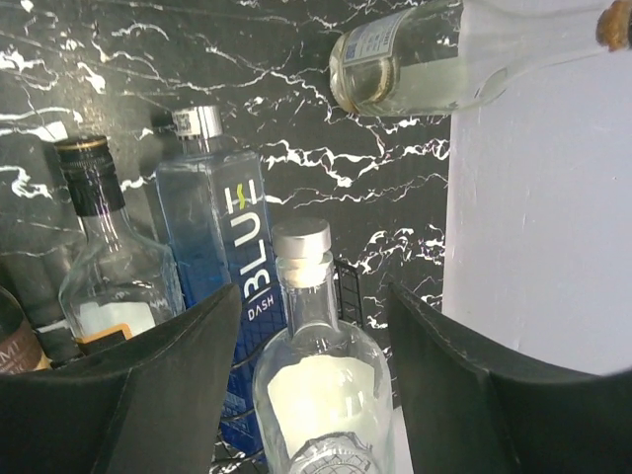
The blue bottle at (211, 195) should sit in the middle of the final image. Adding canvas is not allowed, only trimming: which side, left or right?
Right

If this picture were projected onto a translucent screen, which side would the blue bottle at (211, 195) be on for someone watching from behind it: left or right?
Right

